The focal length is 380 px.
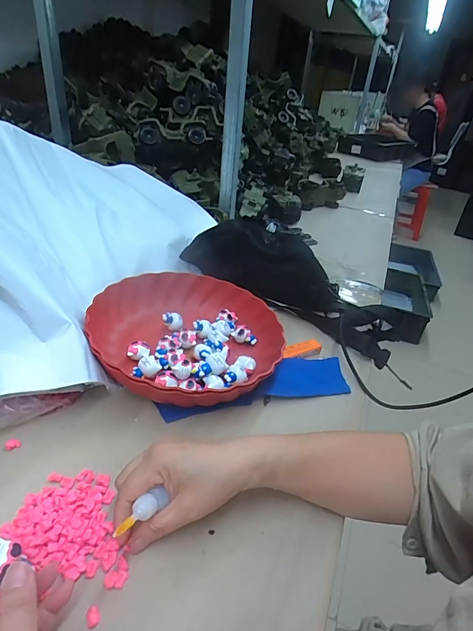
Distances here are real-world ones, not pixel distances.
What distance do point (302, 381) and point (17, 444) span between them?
32.8 cm

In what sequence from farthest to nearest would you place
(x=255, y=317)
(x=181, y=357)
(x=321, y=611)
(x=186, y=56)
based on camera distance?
(x=186, y=56) > (x=255, y=317) > (x=181, y=357) > (x=321, y=611)

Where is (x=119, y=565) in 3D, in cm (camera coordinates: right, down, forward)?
(-9.1, 19.4, 29.4)

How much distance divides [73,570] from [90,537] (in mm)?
24

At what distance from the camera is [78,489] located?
1.110 ft

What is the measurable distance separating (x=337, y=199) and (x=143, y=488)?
1.167m

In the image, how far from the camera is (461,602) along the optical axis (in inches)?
9.63

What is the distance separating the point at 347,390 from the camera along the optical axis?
1.623 ft

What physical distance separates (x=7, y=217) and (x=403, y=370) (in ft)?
6.040

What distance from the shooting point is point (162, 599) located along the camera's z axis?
27.9cm

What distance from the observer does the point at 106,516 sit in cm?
32.6

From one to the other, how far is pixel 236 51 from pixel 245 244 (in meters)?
0.393

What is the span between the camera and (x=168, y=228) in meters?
0.700

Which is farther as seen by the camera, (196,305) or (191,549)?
(196,305)

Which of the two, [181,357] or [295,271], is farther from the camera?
[295,271]

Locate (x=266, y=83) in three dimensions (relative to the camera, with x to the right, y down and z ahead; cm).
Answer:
(11.6, -89.3, 145.9)

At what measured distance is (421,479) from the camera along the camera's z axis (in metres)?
0.345

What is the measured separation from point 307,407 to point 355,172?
1308 mm

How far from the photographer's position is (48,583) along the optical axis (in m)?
0.248

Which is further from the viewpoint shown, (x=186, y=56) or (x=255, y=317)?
(x=186, y=56)

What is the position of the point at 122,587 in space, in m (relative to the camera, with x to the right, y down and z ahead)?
(-0.085, 0.203, 0.284)

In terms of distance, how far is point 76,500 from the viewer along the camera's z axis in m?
0.327

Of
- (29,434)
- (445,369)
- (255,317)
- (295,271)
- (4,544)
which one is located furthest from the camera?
(445,369)
